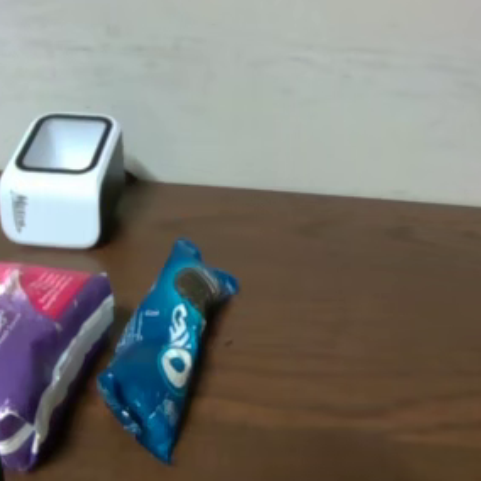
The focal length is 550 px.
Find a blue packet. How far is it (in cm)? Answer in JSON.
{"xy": [146, 378], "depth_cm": 30.0}
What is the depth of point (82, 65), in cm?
55.4
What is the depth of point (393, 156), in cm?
57.7
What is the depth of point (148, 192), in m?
0.59
